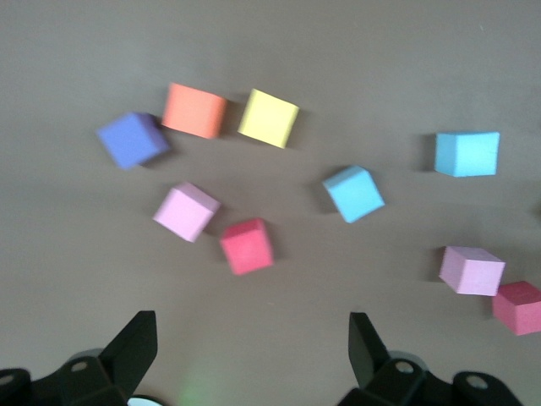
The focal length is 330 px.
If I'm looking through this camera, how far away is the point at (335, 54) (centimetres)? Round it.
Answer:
49 centimetres
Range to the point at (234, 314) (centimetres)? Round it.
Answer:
60 centimetres
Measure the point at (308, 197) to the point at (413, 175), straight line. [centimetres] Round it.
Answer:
18 centimetres
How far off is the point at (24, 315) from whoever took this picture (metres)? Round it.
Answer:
0.60 metres
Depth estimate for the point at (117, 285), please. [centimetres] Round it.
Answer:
58 centimetres
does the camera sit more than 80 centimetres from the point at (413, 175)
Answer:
no
